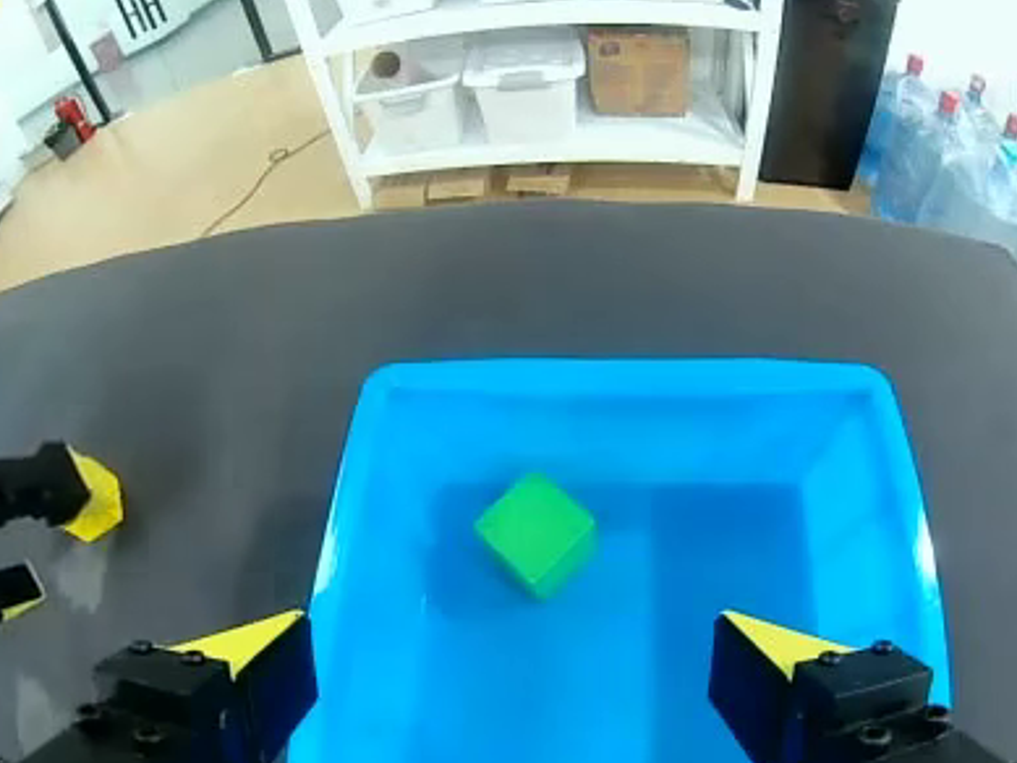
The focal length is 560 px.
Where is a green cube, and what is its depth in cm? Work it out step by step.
Pixel: (534, 526)
Endpoints: (502, 495), (574, 567)
Apparent span = sqrt((574 - 502)**2 + (567 - 495)**2) = 102 px
Physical span ~ 3.5 cm
Depth = focal length * physical span / apparent span = 560 * 3.5 / 102 = 19.2 cm
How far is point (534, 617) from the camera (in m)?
0.192
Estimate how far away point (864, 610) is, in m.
0.149
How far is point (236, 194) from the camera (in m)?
1.637
